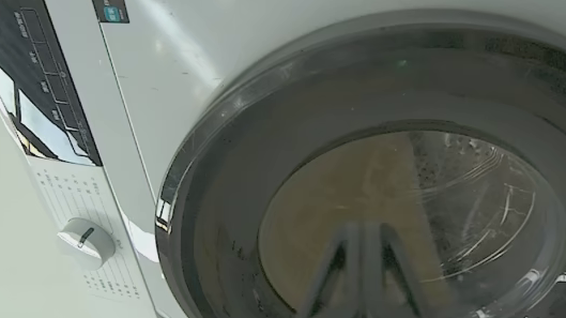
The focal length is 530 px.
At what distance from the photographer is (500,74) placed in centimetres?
35.0

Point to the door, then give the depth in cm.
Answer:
(489, 203), 51.4 cm

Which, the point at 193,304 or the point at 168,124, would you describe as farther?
the point at 193,304

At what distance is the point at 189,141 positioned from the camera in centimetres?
41.5

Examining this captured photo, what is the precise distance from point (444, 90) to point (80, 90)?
0.964 feet

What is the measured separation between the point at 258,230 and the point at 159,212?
0.09 m

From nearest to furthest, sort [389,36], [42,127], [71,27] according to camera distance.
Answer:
[389,36] → [71,27] → [42,127]

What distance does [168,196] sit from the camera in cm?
45.1

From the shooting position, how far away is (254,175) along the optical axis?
44.8 centimetres

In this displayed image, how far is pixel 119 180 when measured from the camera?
514mm

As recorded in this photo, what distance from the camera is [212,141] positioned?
0.41 metres

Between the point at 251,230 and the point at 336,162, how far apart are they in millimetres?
103

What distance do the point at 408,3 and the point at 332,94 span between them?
83 millimetres

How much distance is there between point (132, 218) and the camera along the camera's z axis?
53.9 cm

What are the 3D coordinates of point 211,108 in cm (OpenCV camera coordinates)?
(-5.1, -3.6, 40.1)

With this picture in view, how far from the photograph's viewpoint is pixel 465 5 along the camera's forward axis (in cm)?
37.2

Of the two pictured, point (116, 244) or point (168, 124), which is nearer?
point (168, 124)

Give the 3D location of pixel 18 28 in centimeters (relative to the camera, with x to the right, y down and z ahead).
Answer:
(-20.2, -9.9, 44.7)
